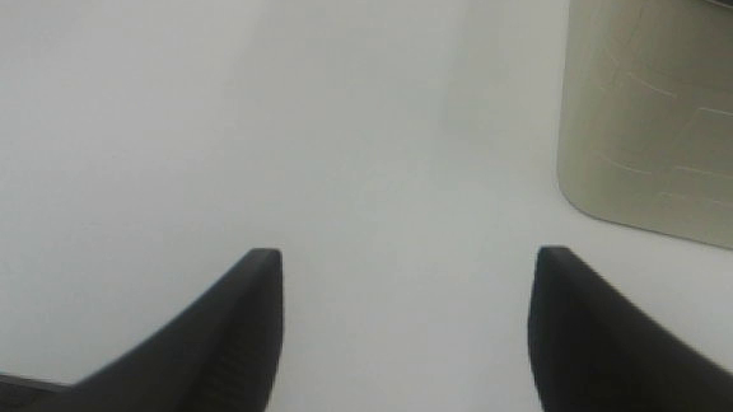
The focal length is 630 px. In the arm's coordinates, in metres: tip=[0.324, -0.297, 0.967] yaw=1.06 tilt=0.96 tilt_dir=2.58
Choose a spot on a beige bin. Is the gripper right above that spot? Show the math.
Beige bin: at (695, 87)
Where the gripper would land: below the image
Gap right in the image ≈ 0.152 m
Gap up in the image ≈ 0.147 m
Image right, in the arm's axes = (cos(yaw), sin(yaw)) = (cos(1.06), sin(1.06)) = (0.489, 0.872)
Image up, in the arm's axes = (-sin(yaw), cos(yaw)) = (-0.872, 0.489)
Move = gap right * image right + gap up * image up = 0.152 * (0.489, 0.872) + 0.147 * (-0.872, 0.489) = (-0.054, 0.204) m
New position = tip + move = (0.324, -0.297) + (-0.054, 0.204) = (0.270, -0.093) m
Length of the move = sqrt((-0.054)^2 + 0.204^2) = 0.211 m
Lined up (within 0.02 m)? 0.211 >= 0.02, so no
